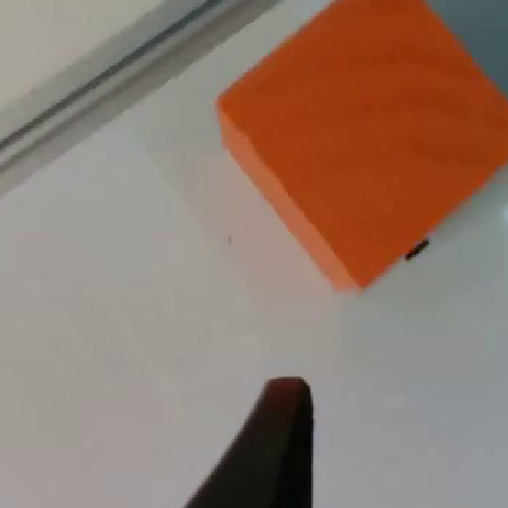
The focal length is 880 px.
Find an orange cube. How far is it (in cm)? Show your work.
Position in the image: (368, 125)
Endpoints: (293, 36), (442, 218)
Size in the image = sqrt((442 - 293)^2 + (218 - 36)^2) = 235 px
Actual size ≈ 5.1 cm
Distance from the camera = focal length * actual size / size in the image = 880 * 5.1 / 235 = 19.1 cm
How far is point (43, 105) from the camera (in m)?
0.238
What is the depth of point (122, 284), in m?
0.234
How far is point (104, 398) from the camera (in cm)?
23.0
